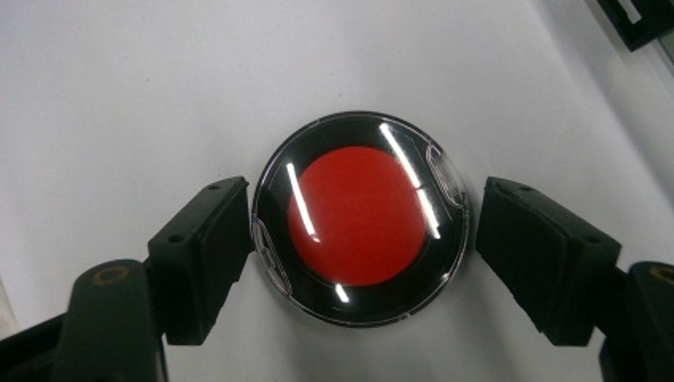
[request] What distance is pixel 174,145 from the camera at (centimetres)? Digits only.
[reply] 11.3
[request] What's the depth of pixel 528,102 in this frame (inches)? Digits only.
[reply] 4.2
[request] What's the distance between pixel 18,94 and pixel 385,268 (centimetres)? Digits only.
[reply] 13.8
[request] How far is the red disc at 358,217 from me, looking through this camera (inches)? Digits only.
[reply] 3.9
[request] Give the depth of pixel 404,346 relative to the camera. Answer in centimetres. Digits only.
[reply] 10.3
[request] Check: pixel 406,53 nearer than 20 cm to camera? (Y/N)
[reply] Y
